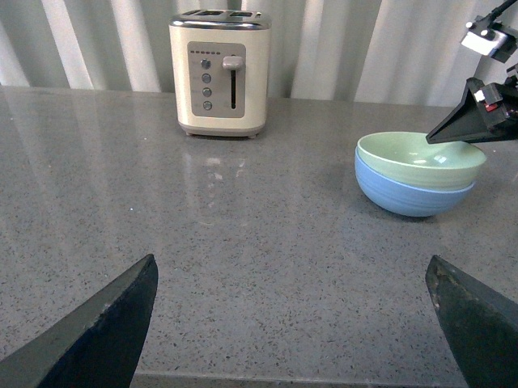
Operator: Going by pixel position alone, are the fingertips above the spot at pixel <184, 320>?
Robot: Yes
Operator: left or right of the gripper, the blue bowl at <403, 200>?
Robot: Right
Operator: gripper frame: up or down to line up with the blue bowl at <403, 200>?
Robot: Down
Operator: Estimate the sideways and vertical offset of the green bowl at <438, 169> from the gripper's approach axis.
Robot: 6.6 inches to the right, 2.5 inches down
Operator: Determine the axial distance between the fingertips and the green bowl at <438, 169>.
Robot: Approximately 8.3 inches
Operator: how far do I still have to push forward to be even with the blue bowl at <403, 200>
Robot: Approximately 8.6 inches
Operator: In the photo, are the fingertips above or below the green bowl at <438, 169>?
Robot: Below
